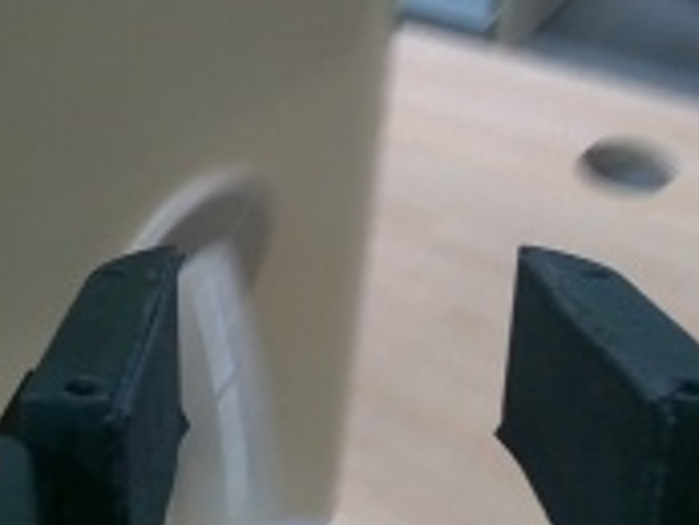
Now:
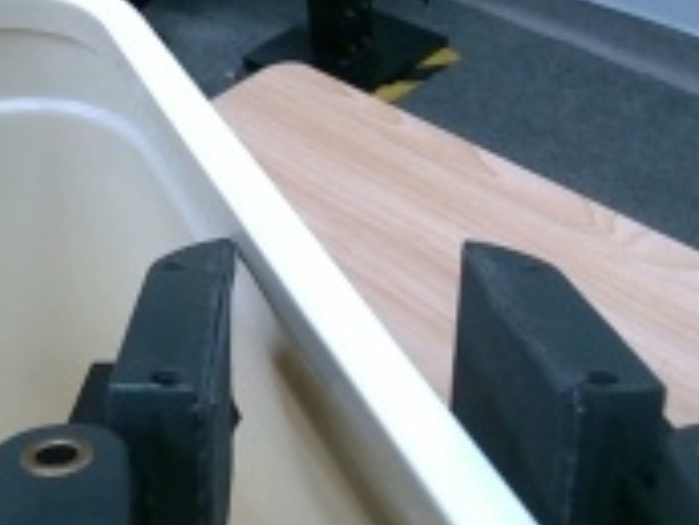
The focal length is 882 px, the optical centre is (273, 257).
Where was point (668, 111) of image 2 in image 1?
hidden
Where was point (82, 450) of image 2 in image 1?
on the gripper
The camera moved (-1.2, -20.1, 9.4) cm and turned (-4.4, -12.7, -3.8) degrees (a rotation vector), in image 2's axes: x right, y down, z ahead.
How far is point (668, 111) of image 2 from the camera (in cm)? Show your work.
In image 1: hidden, so can't triangulate
Depth by eye ≈ 146.1 cm
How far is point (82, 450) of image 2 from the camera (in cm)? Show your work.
In image 1: it moves with the camera, so can't triangulate
Depth by eye ≈ 6.8 cm
